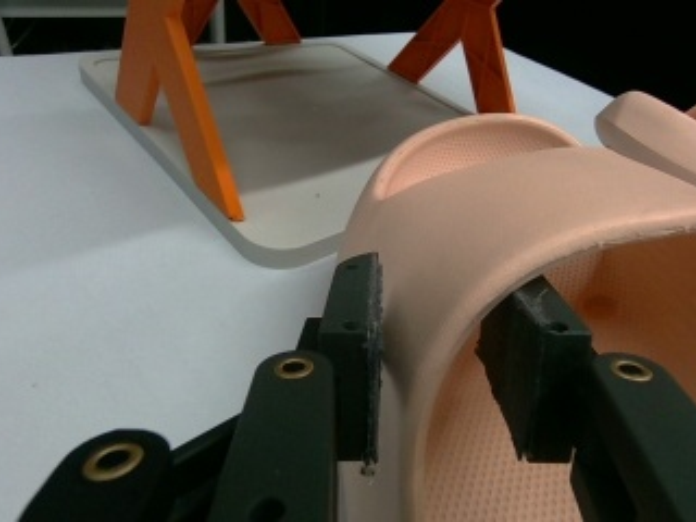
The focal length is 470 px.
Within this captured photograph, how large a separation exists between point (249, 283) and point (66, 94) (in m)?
0.220

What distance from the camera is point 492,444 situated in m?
0.146

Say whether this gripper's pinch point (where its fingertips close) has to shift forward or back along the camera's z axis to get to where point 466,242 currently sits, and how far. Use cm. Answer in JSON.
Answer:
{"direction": "back", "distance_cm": 2.4}

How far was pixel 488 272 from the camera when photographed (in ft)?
0.258

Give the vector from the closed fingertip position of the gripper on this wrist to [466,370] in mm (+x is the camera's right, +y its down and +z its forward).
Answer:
(20, 30, 46)

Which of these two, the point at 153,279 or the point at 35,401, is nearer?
the point at 35,401

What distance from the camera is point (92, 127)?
0.991 feet

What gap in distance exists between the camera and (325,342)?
2.94 inches

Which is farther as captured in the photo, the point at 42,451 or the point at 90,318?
the point at 90,318

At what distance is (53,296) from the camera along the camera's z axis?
0.197 metres

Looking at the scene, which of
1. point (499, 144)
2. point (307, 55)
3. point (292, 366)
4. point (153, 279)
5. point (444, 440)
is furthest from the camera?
point (307, 55)

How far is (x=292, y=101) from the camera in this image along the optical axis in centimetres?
35.4

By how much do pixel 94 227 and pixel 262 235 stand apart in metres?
0.078

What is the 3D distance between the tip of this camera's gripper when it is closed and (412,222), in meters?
0.017

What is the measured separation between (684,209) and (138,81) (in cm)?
26.5

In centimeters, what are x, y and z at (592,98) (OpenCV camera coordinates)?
(27.0, -17.9, 49.6)

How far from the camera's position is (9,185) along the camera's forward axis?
0.815 ft

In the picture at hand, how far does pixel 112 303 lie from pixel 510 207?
16.8 centimetres

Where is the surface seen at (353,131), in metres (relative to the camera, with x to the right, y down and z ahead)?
(0.004, -0.090, 0.328)

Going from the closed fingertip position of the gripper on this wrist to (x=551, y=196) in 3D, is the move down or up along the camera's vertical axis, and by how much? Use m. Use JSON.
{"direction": "up", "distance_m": 0.020}

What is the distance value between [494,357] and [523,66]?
562 mm

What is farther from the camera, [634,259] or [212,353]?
[212,353]

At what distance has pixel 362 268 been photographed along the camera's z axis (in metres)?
0.097

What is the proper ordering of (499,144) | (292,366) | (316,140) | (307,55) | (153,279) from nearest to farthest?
1. (292,366)
2. (499,144)
3. (153,279)
4. (316,140)
5. (307,55)

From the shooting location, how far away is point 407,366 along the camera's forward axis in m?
0.084

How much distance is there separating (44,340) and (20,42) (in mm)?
2201

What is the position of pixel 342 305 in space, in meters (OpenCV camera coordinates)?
(-0.001, 0.008, 0.083)
